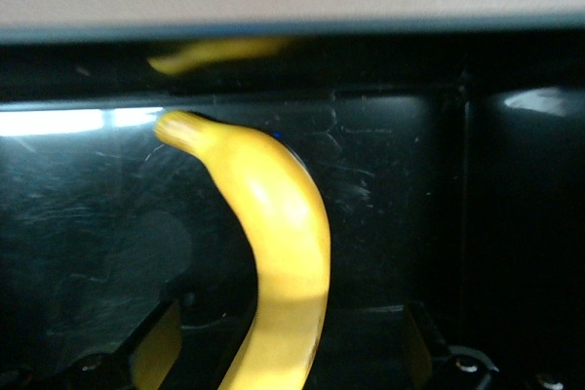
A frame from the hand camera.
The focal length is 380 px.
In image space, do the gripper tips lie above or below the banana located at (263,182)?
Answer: Below
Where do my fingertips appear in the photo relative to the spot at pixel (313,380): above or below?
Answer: Above
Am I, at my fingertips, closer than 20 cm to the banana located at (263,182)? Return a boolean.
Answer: True
